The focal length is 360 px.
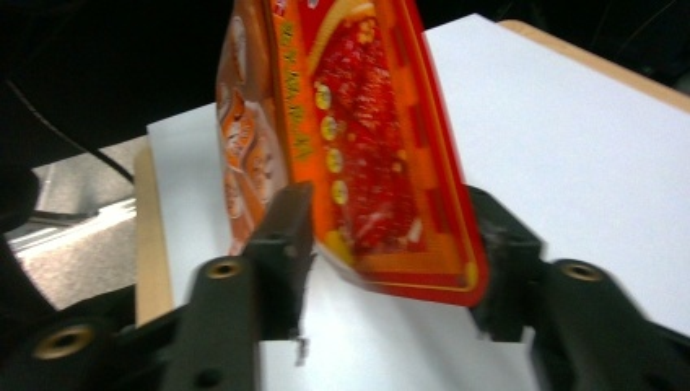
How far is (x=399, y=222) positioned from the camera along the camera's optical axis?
0.107 meters

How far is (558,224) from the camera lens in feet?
0.922

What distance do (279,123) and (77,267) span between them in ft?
4.190

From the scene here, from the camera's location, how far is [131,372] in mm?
66

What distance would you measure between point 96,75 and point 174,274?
43.59 inches

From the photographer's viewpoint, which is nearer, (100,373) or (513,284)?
(100,373)

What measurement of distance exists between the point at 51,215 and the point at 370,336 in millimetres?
1417

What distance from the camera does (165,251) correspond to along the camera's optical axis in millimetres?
319

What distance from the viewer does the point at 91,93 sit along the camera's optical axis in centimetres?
113.3

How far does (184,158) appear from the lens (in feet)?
1.304

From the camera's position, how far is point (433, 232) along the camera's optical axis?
0.297ft

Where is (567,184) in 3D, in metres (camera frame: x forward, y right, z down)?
(0.306, 0.194, -0.009)

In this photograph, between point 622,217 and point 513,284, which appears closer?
point 513,284

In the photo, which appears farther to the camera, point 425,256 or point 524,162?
point 524,162

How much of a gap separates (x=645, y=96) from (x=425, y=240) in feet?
1.371

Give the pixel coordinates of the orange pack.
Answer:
[243,139]

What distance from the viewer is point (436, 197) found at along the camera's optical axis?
89 mm

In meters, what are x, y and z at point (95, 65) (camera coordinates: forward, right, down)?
(1.073, -0.762, -0.395)
